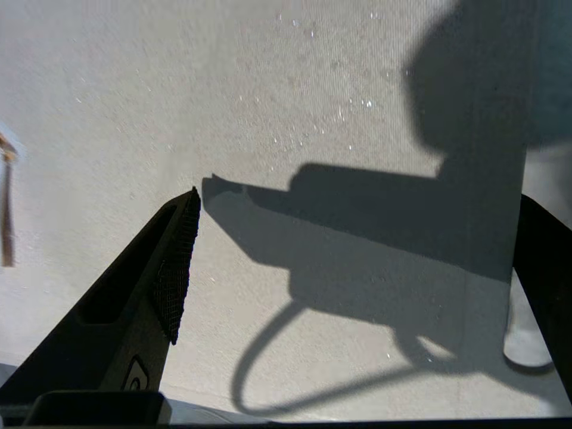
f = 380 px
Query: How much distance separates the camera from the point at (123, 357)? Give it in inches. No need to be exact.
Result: About 3 inches
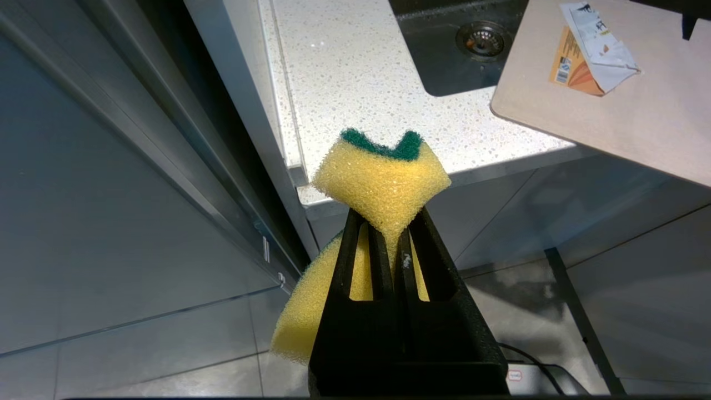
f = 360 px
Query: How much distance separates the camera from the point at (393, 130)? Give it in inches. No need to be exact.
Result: About 15 inches
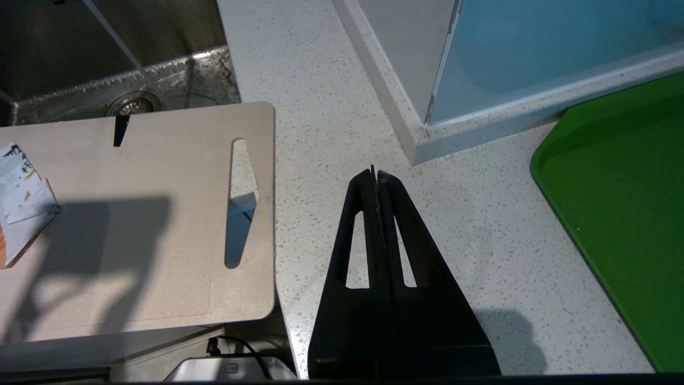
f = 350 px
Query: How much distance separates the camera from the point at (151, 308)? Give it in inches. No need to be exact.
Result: About 12 inches
